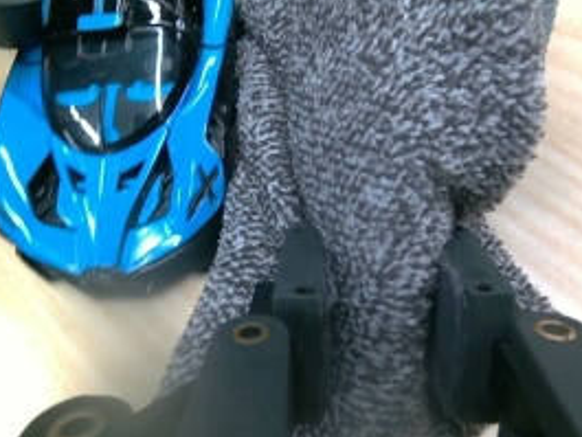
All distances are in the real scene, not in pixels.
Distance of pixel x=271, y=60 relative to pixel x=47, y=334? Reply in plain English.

~0.094m

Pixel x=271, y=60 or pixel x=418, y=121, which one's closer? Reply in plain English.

Pretty sure it's pixel x=418, y=121.

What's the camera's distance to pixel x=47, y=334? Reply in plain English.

Close to 0.133m.

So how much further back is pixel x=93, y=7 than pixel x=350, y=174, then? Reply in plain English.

Pixel x=93, y=7 is 0.053m farther back.

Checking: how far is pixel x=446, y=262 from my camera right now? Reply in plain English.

Around 0.075m.

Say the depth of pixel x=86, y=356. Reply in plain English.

It's about 0.129m away.

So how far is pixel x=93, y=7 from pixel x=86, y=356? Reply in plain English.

It's about 0.092m.

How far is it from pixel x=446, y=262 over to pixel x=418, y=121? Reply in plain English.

Approximately 0.023m.

